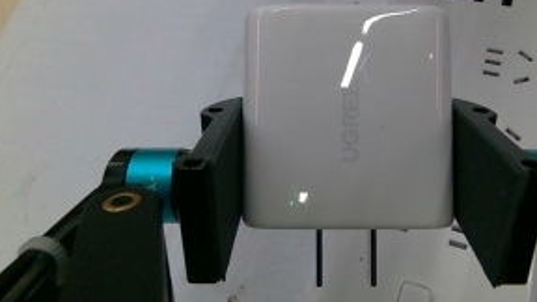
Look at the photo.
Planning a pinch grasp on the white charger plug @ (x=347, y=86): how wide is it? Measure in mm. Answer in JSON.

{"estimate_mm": 42}

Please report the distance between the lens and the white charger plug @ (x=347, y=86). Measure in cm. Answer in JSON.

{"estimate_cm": 8.2}

